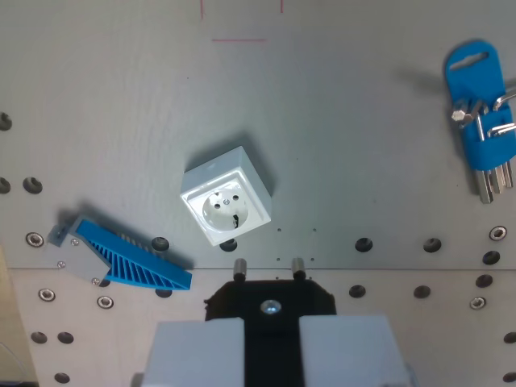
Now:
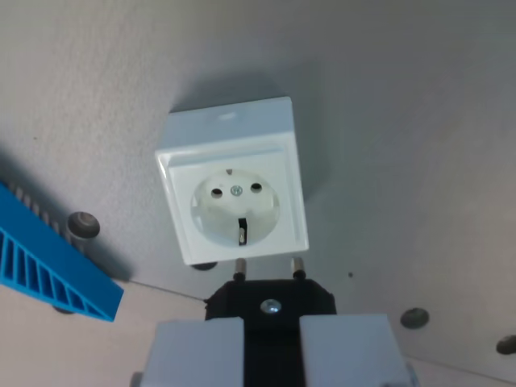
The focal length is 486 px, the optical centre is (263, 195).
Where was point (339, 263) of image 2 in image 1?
[304, 225]
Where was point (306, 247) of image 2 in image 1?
[270, 220]
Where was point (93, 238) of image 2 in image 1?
[167, 249]
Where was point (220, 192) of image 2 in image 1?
[219, 205]
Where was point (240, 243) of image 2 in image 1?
[235, 227]
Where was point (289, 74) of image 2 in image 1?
[236, 135]
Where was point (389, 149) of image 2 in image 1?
[304, 155]
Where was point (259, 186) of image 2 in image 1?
[237, 196]
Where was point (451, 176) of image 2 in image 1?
[344, 159]
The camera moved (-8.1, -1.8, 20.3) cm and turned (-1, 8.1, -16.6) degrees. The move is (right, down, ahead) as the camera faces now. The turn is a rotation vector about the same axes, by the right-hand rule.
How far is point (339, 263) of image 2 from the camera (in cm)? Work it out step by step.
Match in image 1: (304, 225)
Lens distortion: small
Without the rotation = (304, 225) rotated by (1, -8.1, 16.6) degrees = (227, 217)
Parallax in x = 227 - 339 = -112 px
Pixels from centre = 227 - 263 = -36 px
Depth = (focal length × move right - pixels from centre × move ahead) / parallax = (486 × (-8.1) - (-36) × 20.3) / (-112) = (-3936.6 - (-730.8)) / (-112) = -3205.8 / (-112) = 28.6 cm
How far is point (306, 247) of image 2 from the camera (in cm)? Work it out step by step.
Match in image 1: (270, 220)
Lens distortion: small
Without the rotation = (270, 220) rotated by (1, -8.1, 16.6) degrees = (196, 203)
Parallax in x = 196 - 306 = -110 px
Pixels from centre = 196 - 263 = -67 px
Depth = (focal length × move right - pixels from centre × move ahead) / parallax = (486 × (-8.1) - (-67) × 20.3) / (-110) = (-3936.6 - (-1360.1)) / (-110) = -2576.5 / (-110) = 23.4 cm
